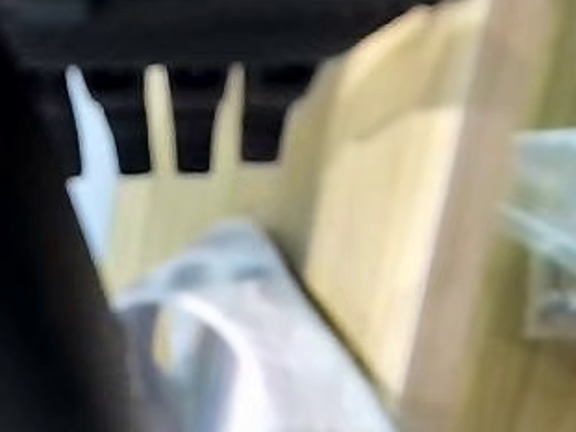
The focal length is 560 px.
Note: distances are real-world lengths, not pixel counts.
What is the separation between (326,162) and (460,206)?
67 millimetres

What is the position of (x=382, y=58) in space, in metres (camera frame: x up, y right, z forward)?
(0.048, 0.028, 0.174)

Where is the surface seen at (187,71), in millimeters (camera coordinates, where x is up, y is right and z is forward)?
(29, -20, 108)

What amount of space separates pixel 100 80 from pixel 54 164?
0.042 m

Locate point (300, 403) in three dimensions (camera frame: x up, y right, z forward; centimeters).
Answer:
(-5.2, 0.3, 16.1)

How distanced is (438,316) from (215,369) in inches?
2.92

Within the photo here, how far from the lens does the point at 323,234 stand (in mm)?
193

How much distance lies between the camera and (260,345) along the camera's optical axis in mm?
173

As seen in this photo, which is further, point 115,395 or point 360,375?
point 360,375

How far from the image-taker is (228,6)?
0.060m

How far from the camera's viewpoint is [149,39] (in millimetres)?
65

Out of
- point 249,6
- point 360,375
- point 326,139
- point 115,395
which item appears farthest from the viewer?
point 326,139

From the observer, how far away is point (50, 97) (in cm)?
10.1

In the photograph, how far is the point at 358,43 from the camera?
0.072 meters

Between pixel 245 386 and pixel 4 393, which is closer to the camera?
pixel 4 393

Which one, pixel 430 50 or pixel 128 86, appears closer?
pixel 128 86

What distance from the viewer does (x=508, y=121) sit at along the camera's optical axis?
0.144m

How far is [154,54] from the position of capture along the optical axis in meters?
0.069

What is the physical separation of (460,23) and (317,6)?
0.090 meters

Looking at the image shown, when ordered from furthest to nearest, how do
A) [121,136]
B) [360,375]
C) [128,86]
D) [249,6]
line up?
[360,375]
[121,136]
[128,86]
[249,6]

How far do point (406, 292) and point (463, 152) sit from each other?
0.121 feet

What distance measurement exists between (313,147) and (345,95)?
26 mm

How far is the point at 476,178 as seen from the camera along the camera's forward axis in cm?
14.3
